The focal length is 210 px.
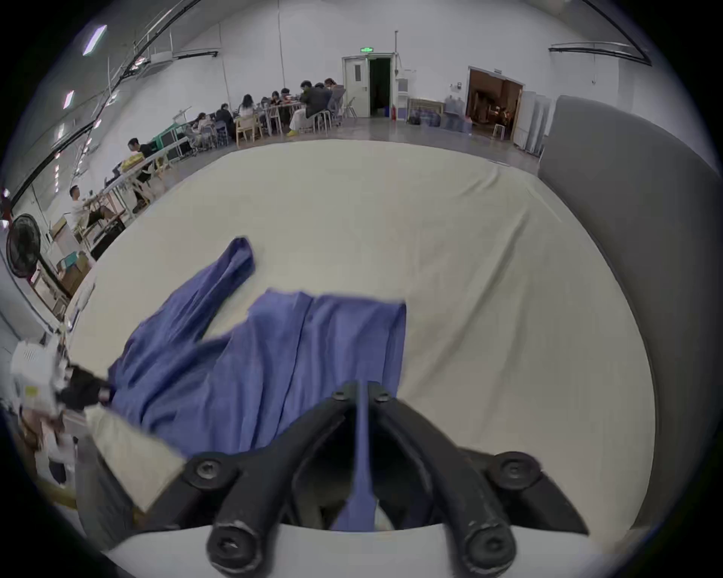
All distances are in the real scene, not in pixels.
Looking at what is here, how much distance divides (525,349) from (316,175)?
27.65 inches

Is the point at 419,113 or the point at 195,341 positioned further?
the point at 419,113

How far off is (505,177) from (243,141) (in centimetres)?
593.9

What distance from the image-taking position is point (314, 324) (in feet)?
0.878

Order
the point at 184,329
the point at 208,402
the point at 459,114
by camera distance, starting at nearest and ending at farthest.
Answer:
1. the point at 208,402
2. the point at 184,329
3. the point at 459,114

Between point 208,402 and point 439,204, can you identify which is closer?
point 208,402

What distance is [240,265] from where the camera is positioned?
0.337 m

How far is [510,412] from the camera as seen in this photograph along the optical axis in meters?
0.190

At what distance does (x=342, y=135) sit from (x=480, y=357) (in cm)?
443.8

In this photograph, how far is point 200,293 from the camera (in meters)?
0.288

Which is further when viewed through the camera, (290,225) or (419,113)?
(419,113)

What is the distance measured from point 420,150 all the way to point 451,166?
0.758ft

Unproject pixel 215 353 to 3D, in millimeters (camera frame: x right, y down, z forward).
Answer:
(-206, 91, 248)

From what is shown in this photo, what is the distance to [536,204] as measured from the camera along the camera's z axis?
21.03 inches

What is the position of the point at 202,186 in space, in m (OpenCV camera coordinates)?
(-0.718, -0.461, 0.716)

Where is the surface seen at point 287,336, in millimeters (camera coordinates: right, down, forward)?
(-95, 60, 259)

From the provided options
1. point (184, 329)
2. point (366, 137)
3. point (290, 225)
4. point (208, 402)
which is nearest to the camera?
point (208, 402)

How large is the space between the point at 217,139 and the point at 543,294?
6926 millimetres

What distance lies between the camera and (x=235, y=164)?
874 mm

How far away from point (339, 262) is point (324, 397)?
0.712 ft

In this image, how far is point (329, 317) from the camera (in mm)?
275

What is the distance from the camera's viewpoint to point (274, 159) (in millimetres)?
815

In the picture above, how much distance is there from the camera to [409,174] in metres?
0.610
